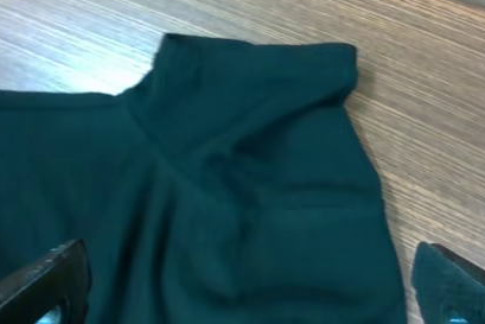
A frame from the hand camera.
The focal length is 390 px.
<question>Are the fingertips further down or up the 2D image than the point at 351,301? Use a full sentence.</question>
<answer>In the 2D image, the fingertips appear further up.</answer>
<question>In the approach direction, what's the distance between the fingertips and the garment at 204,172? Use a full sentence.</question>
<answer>Ignoring sideways offset, the garment at 204,172 is ahead of the fingertips along the tool axis by 14.5 cm.</answer>
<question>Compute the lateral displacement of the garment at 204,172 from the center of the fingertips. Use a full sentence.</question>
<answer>To line the gripper up with the garment at 204,172, it needs to move 3.7 cm left.</answer>
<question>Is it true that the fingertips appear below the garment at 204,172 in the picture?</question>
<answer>Yes.</answer>
